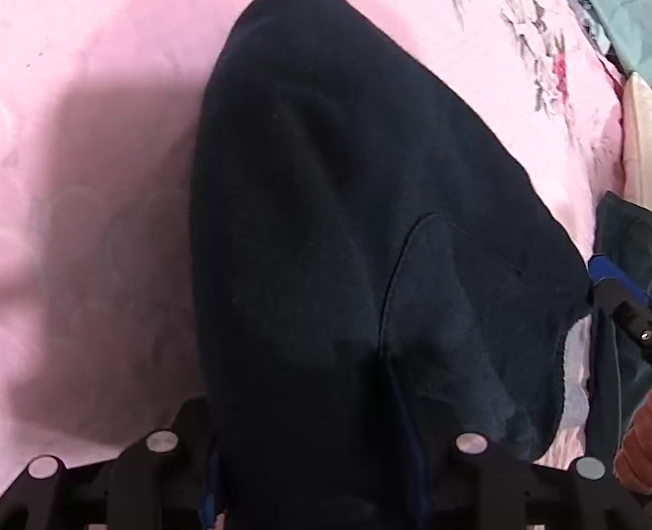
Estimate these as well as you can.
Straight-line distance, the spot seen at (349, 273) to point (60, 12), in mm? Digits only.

134

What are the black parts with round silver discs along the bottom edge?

Gripper fingers or jaws

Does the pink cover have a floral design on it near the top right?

Yes, there is a floral design near the top right.

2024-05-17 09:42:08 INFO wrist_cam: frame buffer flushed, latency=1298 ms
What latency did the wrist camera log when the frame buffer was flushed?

1298 ms

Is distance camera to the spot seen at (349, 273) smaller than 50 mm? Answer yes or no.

No.

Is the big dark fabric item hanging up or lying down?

Lying down

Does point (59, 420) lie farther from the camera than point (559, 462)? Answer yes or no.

No.

